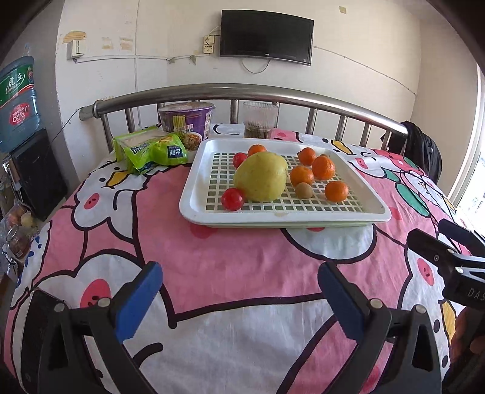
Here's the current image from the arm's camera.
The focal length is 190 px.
Operator: What width must the gripper clear to close on the big yellow-green pear at 260,177?
Robot: 68 mm
Operator: Which one is closer to the lens, the steel rail at 242,92 or the green snack bag at 151,149, in this image?
Robot: the green snack bag
Operator: From this vantage point, how far off is the big yellow-green pear at 260,177?
Robot: 222 mm
Operator: Say which is more distant from the camera: the white slotted tray at 194,188 or the purple noodle cup at 185,121.
Robot: the purple noodle cup
